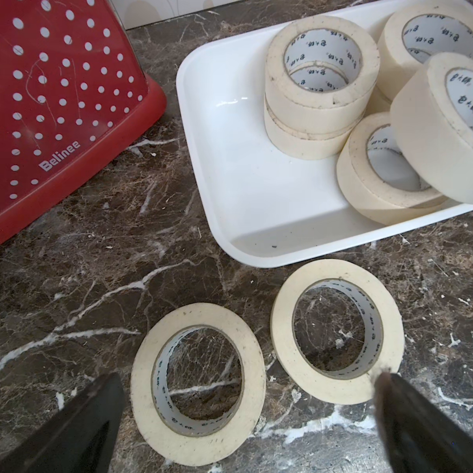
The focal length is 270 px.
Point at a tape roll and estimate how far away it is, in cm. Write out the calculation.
Position in the image: (194, 442)
Edge pixels: (130, 384), (265, 384)
Size in the image = 265 - 130 = 135 px
Actual size ~ 11.4 cm
Distance = focal length * actual size / size in the image = 270 * 11.4 / 135 = 22.8 cm
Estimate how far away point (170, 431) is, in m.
0.214
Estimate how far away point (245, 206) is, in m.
0.310
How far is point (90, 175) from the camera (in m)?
0.311
